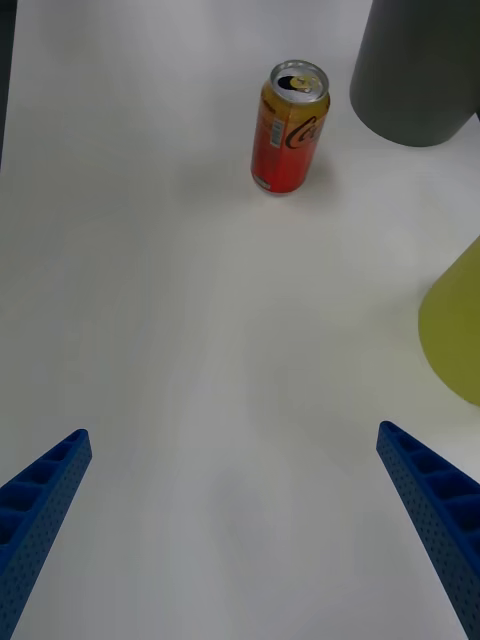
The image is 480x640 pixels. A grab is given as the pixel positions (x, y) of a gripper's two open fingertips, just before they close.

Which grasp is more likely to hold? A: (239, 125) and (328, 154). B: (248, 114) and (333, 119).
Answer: B

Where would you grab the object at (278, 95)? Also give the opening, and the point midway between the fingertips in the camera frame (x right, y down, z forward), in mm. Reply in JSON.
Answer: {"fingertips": [[249, 98], [335, 123]], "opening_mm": 86, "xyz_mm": [54, -203, 373]}

